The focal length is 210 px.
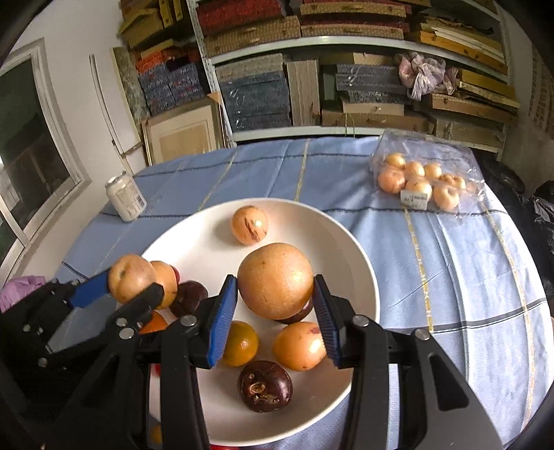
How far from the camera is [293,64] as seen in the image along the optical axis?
880mm

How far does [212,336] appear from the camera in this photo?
7.1 cm

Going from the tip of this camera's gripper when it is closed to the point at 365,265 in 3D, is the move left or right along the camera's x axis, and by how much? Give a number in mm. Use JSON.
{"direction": "right", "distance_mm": 76}

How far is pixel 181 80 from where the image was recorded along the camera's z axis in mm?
1045

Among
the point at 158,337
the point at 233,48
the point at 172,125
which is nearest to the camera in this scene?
the point at 158,337

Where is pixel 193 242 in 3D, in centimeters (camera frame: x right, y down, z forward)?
(-10.0, 1.8, 25.3)

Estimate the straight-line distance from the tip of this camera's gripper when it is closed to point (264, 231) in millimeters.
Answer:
110

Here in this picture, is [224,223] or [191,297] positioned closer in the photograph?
[191,297]

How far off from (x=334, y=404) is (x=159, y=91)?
1699 mm

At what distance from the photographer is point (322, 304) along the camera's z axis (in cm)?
9.5

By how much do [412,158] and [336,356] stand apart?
31.8 centimetres

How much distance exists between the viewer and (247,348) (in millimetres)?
132

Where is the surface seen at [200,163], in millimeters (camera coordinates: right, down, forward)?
(-173, -153, 468)

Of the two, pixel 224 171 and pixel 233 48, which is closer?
pixel 224 171

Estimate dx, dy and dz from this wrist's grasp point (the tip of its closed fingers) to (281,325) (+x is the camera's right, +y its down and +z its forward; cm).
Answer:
(0.6, 4.7, 4.0)

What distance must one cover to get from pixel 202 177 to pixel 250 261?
34.9 cm

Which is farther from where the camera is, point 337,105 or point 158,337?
point 337,105

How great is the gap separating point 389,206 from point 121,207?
0.451 m

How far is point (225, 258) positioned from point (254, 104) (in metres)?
1.125

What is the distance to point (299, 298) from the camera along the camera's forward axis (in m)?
0.106

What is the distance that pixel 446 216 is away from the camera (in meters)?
0.222

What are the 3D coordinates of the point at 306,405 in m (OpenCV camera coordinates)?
(0.022, 0.118, 0.103)

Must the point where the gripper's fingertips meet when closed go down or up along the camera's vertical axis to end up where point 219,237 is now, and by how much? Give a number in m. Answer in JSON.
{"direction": "up", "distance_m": 0.025}

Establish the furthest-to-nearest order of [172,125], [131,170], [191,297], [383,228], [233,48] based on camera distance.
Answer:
[131,170]
[172,125]
[233,48]
[383,228]
[191,297]

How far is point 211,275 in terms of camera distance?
22.4 cm

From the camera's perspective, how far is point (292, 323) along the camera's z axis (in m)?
0.150

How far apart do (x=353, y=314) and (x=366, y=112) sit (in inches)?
45.66
